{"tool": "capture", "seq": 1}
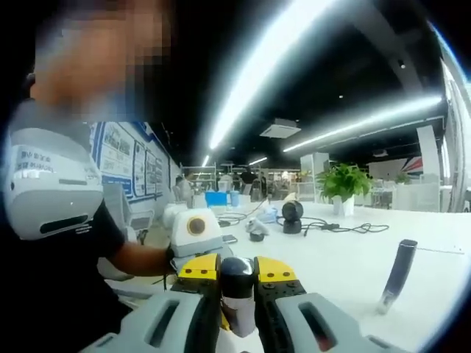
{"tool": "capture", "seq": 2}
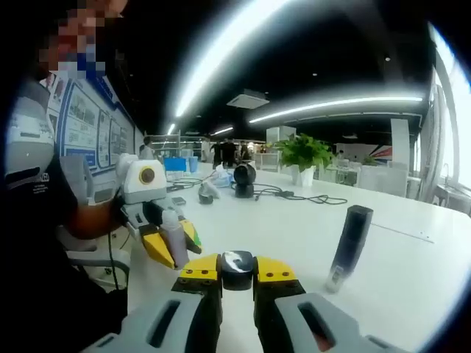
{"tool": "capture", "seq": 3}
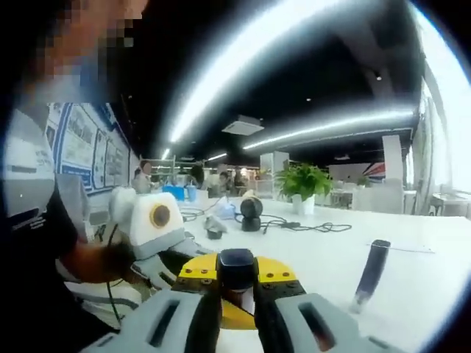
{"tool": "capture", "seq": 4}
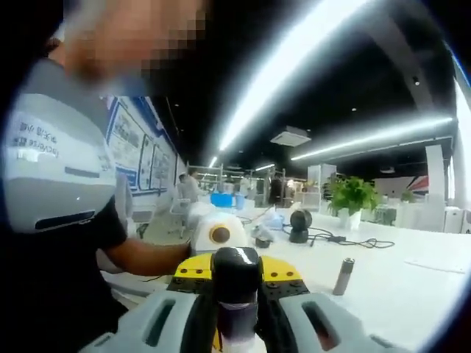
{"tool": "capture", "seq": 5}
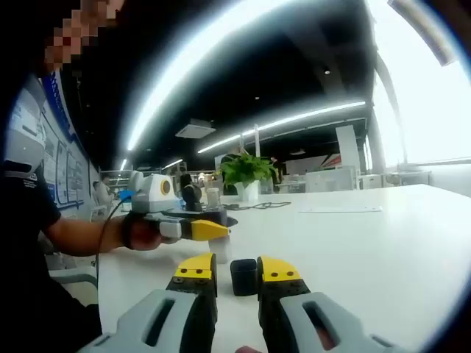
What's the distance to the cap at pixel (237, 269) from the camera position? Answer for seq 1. about 0.3 ft
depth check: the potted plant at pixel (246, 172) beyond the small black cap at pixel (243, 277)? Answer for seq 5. yep
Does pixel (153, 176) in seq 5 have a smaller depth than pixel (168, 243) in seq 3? nope
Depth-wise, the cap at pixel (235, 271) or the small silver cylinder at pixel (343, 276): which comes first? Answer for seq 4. the cap
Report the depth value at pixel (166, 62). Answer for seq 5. about 5.4 ft
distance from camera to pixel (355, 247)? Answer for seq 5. about 0.6 ft
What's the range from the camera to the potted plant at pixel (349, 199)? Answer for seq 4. about 2.3 ft
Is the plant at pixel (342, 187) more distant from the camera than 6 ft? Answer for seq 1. nope
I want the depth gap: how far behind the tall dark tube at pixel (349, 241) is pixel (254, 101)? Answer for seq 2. about 12.0 ft
